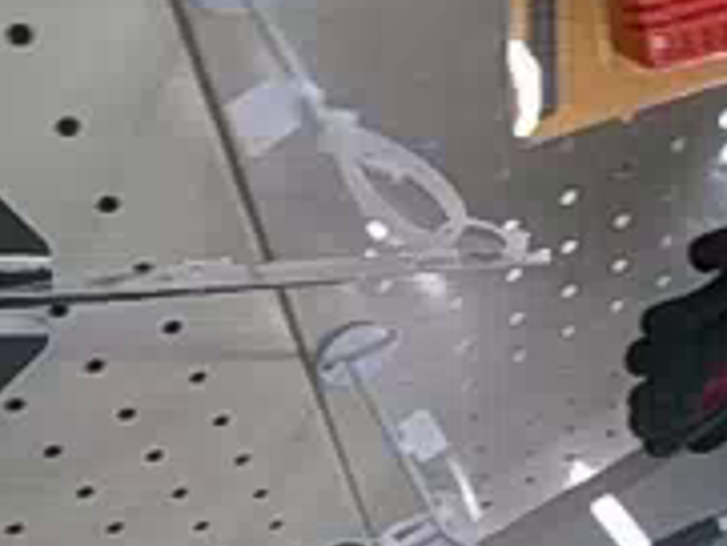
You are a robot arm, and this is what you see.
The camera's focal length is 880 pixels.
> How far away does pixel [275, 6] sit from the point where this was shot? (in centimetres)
25.7 cm
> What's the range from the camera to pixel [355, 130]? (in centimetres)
29.6 cm
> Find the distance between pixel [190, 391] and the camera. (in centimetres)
33.2 cm
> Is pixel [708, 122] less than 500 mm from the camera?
yes
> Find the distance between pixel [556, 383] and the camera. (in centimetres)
45.1 cm
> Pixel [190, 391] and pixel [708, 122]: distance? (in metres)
0.249 m
